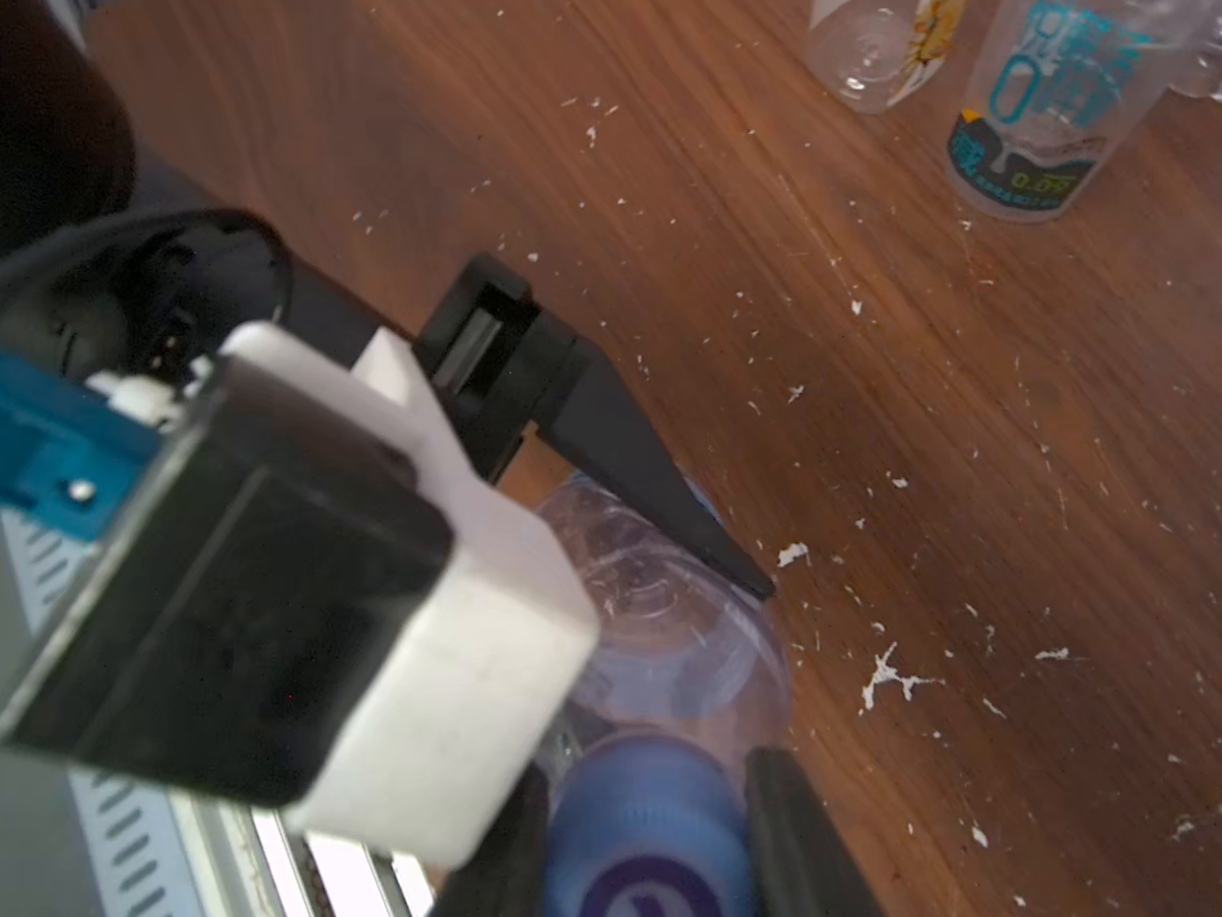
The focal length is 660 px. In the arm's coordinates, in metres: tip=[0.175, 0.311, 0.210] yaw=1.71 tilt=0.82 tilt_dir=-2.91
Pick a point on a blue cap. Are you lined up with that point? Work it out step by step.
Blue cap: at (648, 888)
Spot straight below the gripper: (623, 792)
Offset right in the image ≈ 0.004 m
Offset up in the image ≈ -0.006 m
Image right, in the arm's axes = (cos(yaw), sin(yaw)) = (cos(1.71), sin(1.71)) = (-0.139, 0.990)
Image up, in the arm's axes = (-sin(yaw), cos(yaw)) = (-0.990, -0.139)
Move = offset right × image right + offset up × image up = 0.004 × (-0.139, 0.990) + (-0.006) × (-0.990, -0.139) = (0.005, 0.005) m
New position = tip + move = (0.175, 0.311) + (0.005, 0.005) = (0.180, 0.316) m
Length of the move = √(0.005² + 0.005²) = 0.007 m
Lined up (within 0.02 m)? 0.007 < 0.02, so yes
